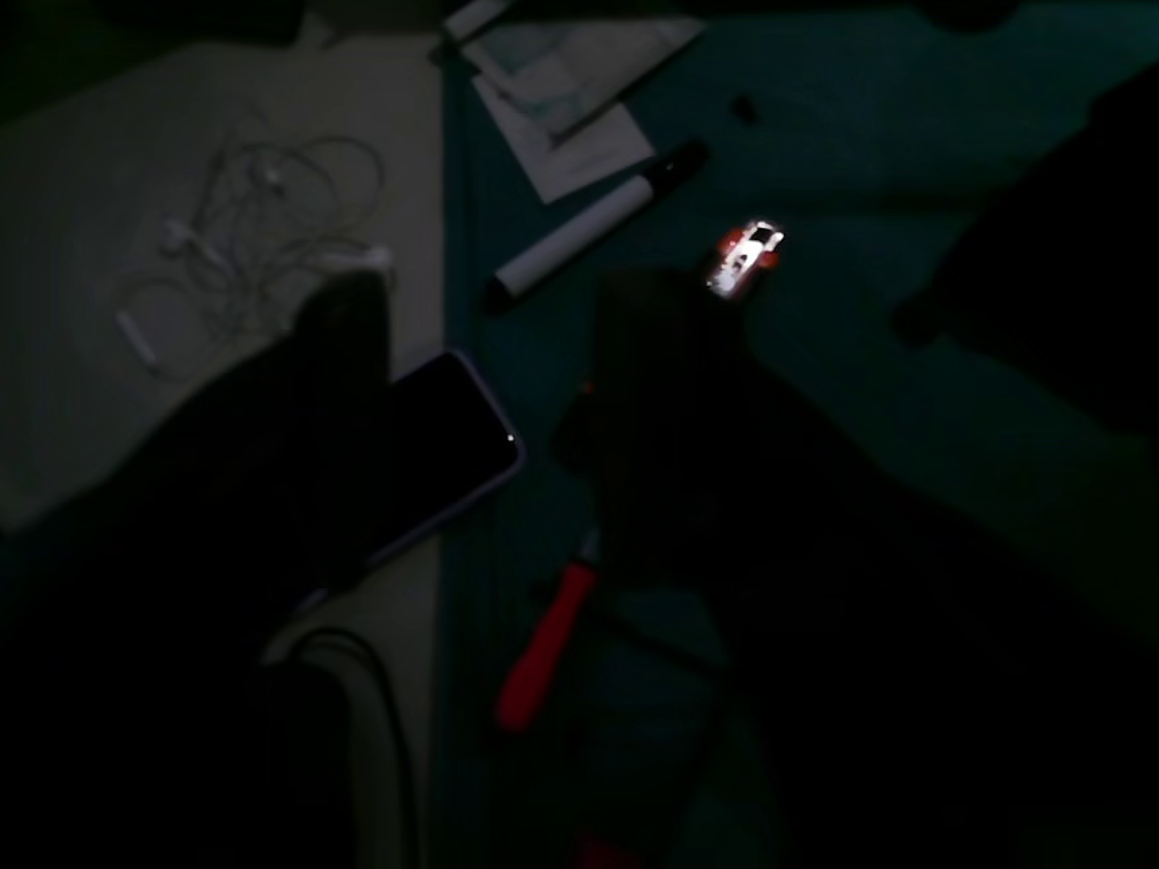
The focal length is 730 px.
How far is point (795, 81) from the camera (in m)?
0.417
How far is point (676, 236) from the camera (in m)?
0.393
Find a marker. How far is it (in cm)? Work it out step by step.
Pixel: (624, 203)
Endpoints: (488, 297), (705, 146)
Size in pixels = sqrt((705 - 488)^2 + (297 - 146)^2) = 264 px
Actual size ≈ 14.5 cm
Distance = focal length * actual size / size in pixels = 730 * 14.5 / 264 = 40.1 cm
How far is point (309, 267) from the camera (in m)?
0.390
